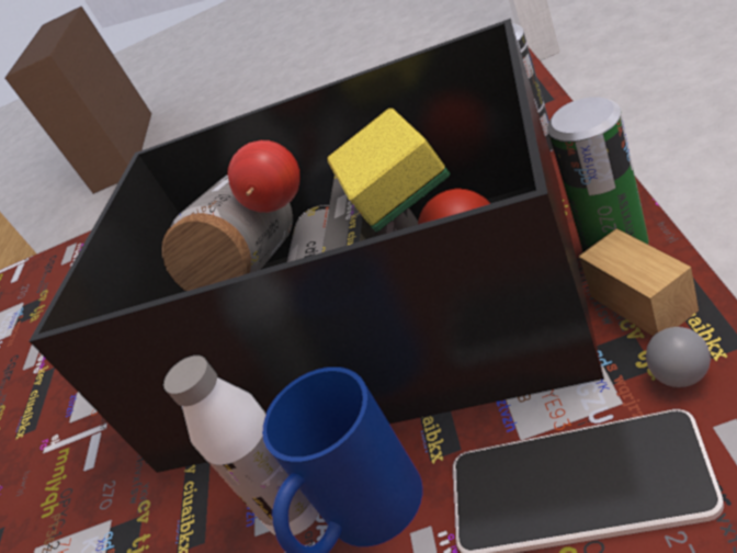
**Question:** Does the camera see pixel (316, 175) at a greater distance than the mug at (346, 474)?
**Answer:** yes

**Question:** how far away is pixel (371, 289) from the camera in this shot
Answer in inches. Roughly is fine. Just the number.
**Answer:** 19

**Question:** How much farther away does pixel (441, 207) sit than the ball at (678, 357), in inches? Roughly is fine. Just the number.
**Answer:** 6

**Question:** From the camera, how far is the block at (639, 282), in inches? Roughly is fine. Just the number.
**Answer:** 21

